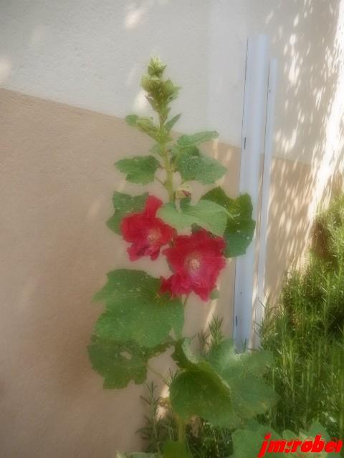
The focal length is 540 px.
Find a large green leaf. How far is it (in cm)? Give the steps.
Pixel: (137, 310)
Edges: (98, 292), (181, 329)
Apparent size = √((181 − 98)² + (329 − 292)²) = 91 px
True size ≈ 15.6 cm
Distance from the camera = focal length × true size ÷ apparent size = 540 × 15.6 ÷ 91 = 92.6 cm
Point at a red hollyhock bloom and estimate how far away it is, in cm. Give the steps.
Pixel: (194, 264)
Edges: (175, 295), (211, 235)
Apparent size = √((211 − 175)² + (295 − 235)²) = 70 px
True size ≈ 12.1 cm
Distance from the camera = focal length × true size ÷ apparent size = 540 × 12.1 ÷ 70 = 93.3 cm
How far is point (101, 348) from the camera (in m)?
1.097
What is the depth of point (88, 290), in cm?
116.5
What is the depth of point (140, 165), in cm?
93.8
